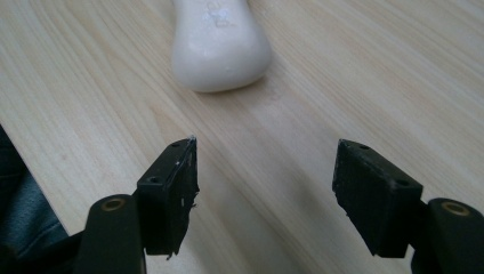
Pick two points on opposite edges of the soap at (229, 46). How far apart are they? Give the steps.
Actual span ≈ 4.8 cm
Opposite edges: (172, 46), (269, 46)
Span in the image = 269 - 172 = 97 px
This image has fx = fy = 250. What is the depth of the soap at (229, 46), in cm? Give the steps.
Distance from the camera = focal length × actual span / span in the image = 250 × 4.8 / 97 = 12.4 cm
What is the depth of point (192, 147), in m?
0.09
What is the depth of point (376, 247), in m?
0.07
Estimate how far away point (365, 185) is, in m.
0.08
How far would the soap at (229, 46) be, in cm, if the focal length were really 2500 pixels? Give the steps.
Distance from the camera = focal length × actual span / span in the image = 2500 × 4.8 / 97 = 123.7 cm
